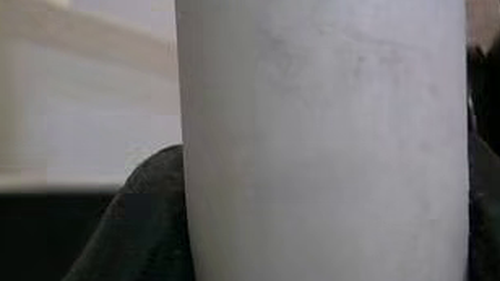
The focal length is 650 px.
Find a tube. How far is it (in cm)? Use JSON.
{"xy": [314, 73], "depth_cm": 5.8}
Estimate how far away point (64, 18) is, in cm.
18.7
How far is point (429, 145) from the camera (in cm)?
6.1
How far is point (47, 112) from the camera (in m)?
0.174
